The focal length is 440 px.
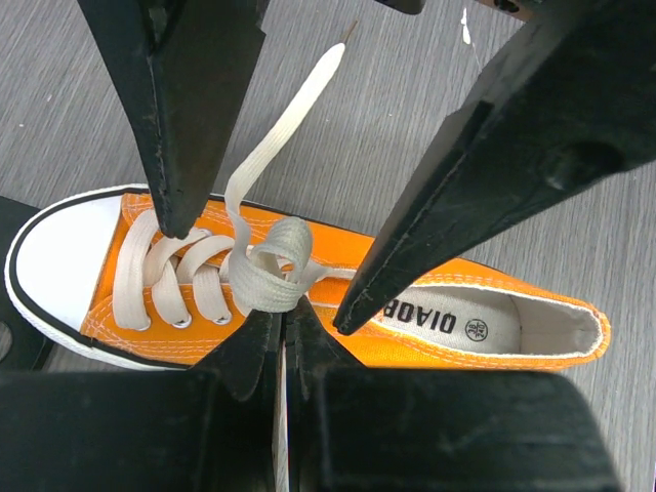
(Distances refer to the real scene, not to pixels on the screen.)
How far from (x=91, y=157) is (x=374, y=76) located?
0.563 feet

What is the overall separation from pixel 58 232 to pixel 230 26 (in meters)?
0.136

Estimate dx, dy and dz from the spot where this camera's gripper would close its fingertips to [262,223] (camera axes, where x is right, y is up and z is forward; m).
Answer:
(-0.014, 0.029, 0.053)

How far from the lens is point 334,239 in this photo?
20.3 cm

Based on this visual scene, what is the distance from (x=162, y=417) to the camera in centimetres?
3.1

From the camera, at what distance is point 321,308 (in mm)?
171

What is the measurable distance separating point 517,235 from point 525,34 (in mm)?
219

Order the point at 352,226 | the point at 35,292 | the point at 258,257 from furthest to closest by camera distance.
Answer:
the point at 352,226
the point at 35,292
the point at 258,257

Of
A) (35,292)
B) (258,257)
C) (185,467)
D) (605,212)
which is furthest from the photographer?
(605,212)

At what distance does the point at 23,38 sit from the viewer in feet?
0.794

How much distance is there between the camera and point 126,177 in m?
0.234

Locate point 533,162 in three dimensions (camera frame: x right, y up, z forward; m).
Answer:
(0.028, 0.011, 0.063)

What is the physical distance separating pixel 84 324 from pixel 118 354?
0.019m

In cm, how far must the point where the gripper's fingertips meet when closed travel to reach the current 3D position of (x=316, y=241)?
5.7

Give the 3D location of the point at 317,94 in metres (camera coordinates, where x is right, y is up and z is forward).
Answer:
(-0.007, 0.089, 0.262)

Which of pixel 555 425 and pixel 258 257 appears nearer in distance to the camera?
pixel 555 425

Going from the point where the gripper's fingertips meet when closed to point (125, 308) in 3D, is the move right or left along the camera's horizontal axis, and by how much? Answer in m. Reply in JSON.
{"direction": "left", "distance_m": 0.062}

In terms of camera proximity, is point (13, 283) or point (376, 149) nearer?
point (13, 283)

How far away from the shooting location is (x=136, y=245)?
17.0 cm

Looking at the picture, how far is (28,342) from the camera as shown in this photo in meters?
0.195

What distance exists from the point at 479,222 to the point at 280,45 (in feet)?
0.756

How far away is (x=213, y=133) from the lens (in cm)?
11.2

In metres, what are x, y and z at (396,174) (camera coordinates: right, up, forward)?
(0.038, 0.041, 0.259)

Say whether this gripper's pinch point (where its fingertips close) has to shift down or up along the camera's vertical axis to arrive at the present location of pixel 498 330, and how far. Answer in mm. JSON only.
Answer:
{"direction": "down", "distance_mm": 23}

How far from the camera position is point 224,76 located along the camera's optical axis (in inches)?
4.05

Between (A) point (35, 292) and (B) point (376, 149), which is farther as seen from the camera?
(B) point (376, 149)

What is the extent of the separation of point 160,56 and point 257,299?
7.1 centimetres
